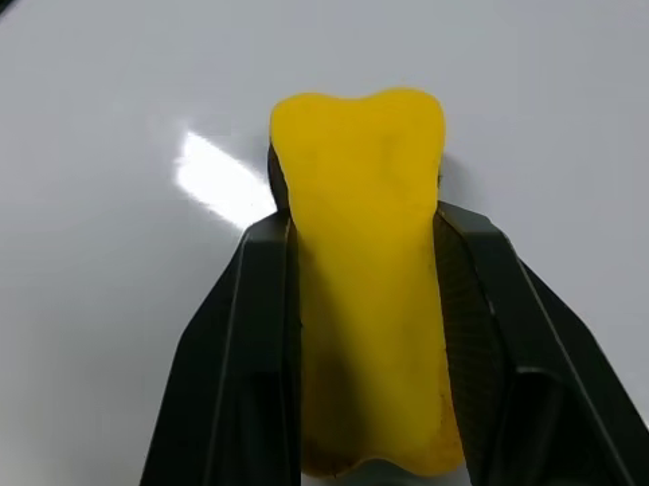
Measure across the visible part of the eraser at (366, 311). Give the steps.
Actual size ≈ 6.3 cm
Edges: (355, 98), (375, 458)
Size in pixels = √((375 - 355)² + (458 - 98)²) = 361 px
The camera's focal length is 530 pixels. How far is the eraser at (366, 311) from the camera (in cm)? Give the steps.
Depth = focal length · actual size / size in pixels = 530 · 6.3 / 361 = 9.2 cm
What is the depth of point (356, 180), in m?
0.096
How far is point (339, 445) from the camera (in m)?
0.084
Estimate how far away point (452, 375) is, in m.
0.083
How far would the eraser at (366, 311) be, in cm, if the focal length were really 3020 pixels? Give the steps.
Depth = focal length · actual size / size in pixels = 3020 · 6.3 / 361 = 52.7 cm
